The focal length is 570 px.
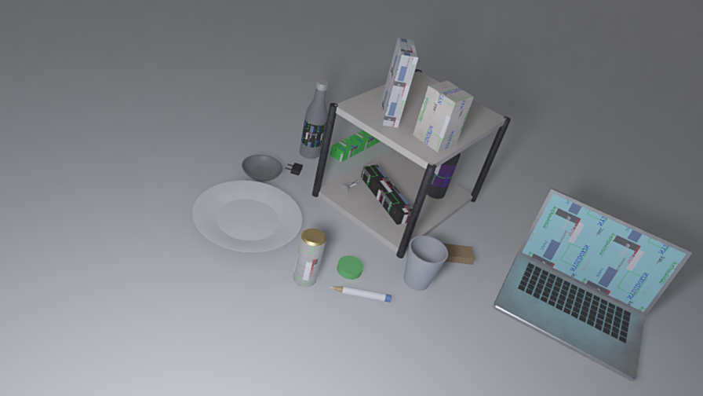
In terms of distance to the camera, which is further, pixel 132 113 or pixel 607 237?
pixel 132 113

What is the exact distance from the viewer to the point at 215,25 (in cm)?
219.9

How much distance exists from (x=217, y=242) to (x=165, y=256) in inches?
4.50

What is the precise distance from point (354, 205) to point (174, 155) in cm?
50.0

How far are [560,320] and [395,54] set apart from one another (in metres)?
0.719

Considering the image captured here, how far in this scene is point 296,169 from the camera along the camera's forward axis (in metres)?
1.558

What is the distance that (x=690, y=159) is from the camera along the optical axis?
6.955 ft

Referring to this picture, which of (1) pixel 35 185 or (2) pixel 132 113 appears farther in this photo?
(2) pixel 132 113

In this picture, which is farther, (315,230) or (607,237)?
(607,237)

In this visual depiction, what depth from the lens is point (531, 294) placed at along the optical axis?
4.461 ft

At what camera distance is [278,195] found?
145.2cm

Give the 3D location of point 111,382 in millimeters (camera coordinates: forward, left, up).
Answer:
(991, 418, -321)

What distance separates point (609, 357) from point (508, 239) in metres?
0.394

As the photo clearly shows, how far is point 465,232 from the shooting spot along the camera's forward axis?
1.512 metres

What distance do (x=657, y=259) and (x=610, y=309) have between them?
162 mm

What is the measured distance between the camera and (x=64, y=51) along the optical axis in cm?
182.3

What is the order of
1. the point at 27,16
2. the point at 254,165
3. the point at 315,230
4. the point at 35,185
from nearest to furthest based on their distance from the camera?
1. the point at 315,230
2. the point at 35,185
3. the point at 254,165
4. the point at 27,16

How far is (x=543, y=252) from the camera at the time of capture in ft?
4.715

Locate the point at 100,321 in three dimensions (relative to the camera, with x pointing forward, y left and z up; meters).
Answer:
(1.080, 0.478, -0.235)

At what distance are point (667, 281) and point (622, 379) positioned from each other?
26.8 centimetres

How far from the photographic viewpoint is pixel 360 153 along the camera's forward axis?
5.601 feet

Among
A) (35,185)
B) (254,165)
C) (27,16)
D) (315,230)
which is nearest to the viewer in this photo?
(315,230)

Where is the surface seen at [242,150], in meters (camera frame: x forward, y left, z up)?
(1.599, 0.308, 0.134)
